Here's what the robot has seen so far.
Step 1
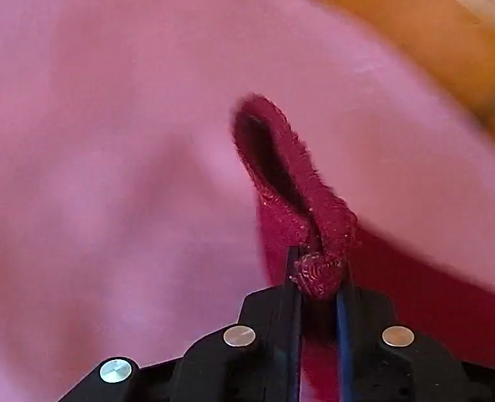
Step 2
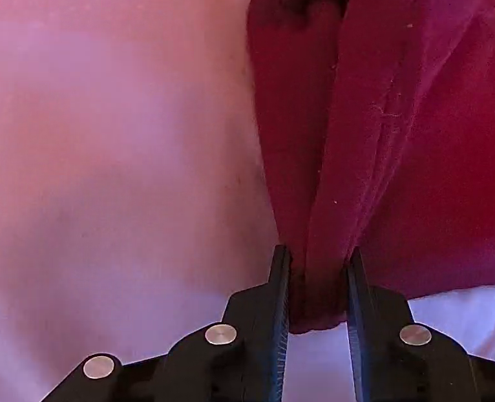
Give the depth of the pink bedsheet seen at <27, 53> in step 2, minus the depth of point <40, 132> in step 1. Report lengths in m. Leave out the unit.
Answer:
-0.088
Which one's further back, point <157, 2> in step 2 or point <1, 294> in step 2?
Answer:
point <157, 2> in step 2
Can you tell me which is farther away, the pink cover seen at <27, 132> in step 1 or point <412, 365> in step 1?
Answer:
pink cover seen at <27, 132> in step 1
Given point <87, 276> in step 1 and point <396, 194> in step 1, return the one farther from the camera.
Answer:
point <396, 194> in step 1
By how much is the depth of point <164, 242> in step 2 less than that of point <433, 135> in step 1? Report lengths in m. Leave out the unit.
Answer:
0.244
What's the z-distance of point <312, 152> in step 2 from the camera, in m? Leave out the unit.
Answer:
0.138
